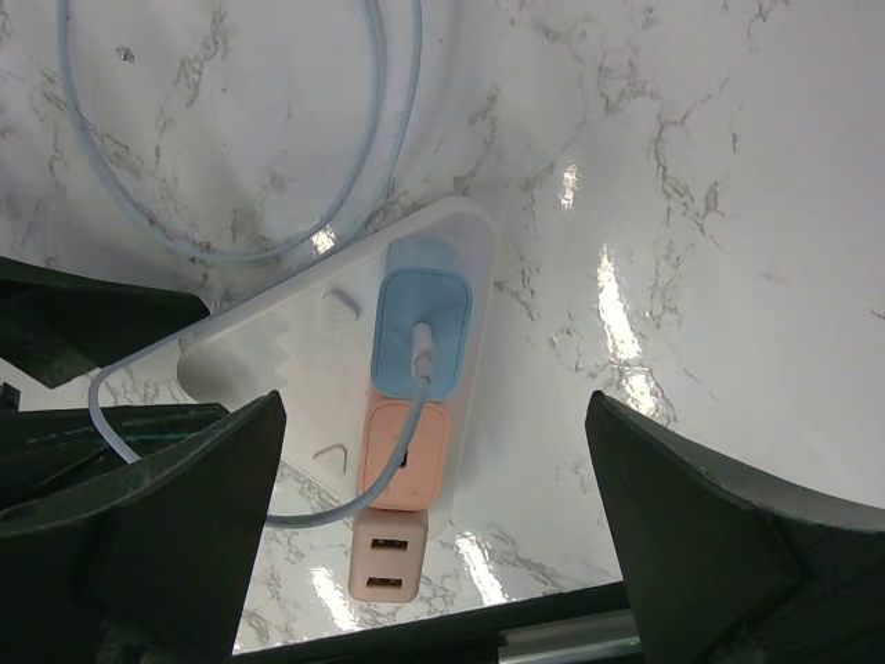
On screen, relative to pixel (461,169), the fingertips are lower.
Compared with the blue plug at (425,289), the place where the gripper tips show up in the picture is lower.
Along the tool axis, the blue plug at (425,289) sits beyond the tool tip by 1.2 in.
